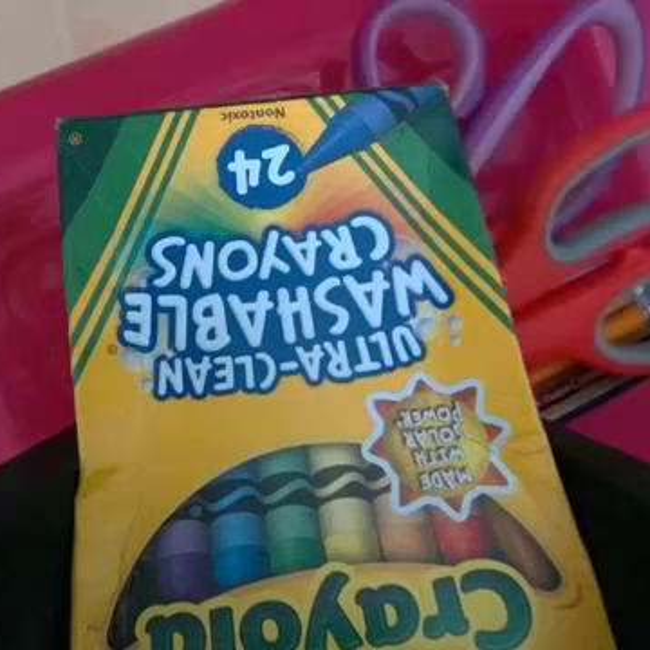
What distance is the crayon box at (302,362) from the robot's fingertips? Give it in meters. 0.026
